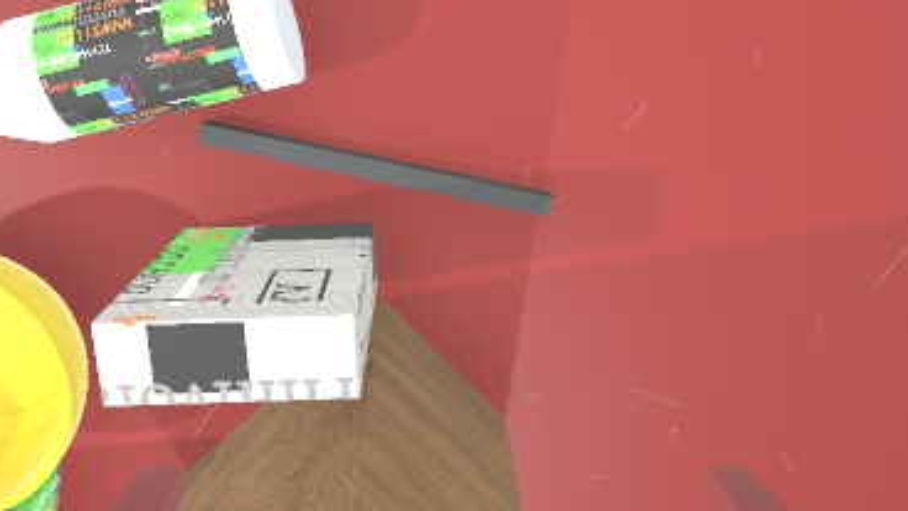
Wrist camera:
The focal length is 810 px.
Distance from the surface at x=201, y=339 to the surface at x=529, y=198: 0.157 m
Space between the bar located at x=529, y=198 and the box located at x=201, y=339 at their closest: 0.021 m
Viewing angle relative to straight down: 19 deg
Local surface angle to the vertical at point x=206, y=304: 0 deg
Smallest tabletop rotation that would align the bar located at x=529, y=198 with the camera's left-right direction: 13 deg
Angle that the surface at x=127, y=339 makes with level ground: 1 deg
